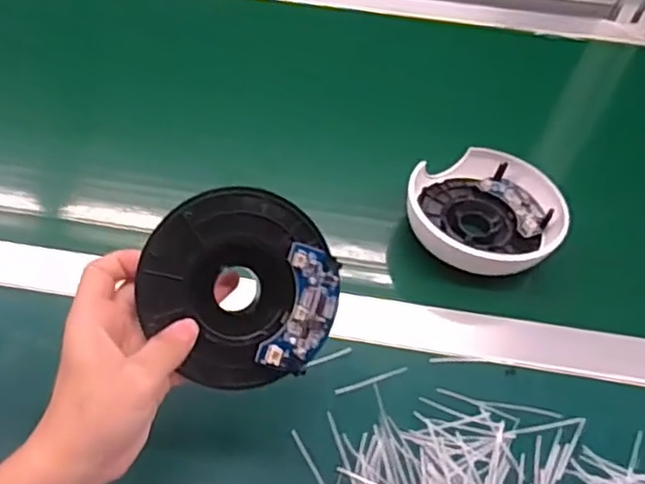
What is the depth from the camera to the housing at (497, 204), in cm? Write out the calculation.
Opposite edges: (406, 212), (569, 212)
Real size parallel to the image plane ~ 12.7 cm
Size in pixels = 569 - 406 = 163 px
Focal length ~ 650 px
Distance from the camera = focal length * real size / size in pixels = 650 * 12.7 / 163 = 50.6 cm
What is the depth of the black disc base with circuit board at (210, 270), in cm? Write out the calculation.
Opposite edges: (135, 288), (340, 288)
Real size parallel to the image plane ~ 10.5 cm
Size in pixels = 340 - 135 = 205 px
Distance from the camera = focal length * real size / size in pixels = 650 * 10.5 / 205 = 33.3 cm
